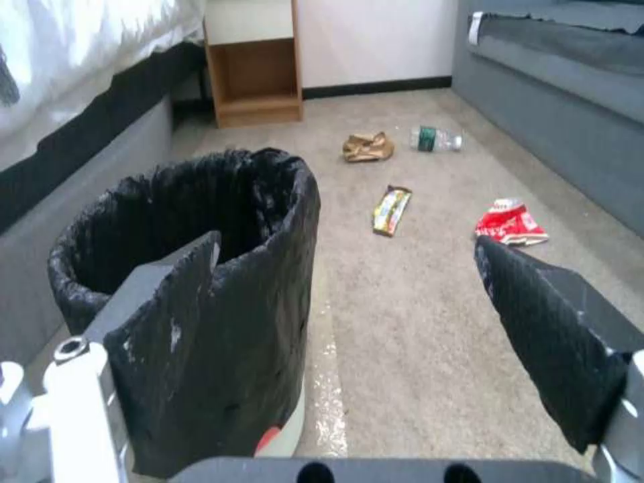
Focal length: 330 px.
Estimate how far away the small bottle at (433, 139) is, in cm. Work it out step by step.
Physical size ≈ 17.7 cm
Opposite edges: (410, 137), (462, 143)
Apparent size = √((462 − 410)² + (143 − 137)²) = 52 px
Distance = focal length × physical size / apparent size = 330 × 17.7 / 52 = 112.3 cm
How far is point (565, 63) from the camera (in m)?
0.87
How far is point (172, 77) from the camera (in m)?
1.20
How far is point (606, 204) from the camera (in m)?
0.80
